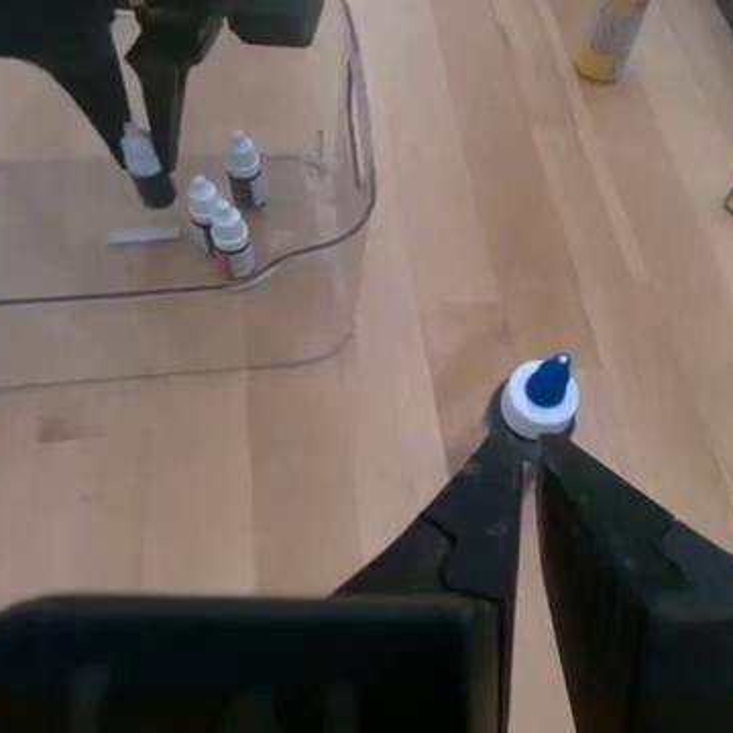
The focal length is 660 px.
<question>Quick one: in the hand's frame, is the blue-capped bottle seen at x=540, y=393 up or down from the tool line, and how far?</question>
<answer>down by 37 millimeters</answer>
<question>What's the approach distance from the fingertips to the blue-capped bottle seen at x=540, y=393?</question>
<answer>123 millimeters</answer>
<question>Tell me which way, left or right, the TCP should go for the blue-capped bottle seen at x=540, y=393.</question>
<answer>right</answer>
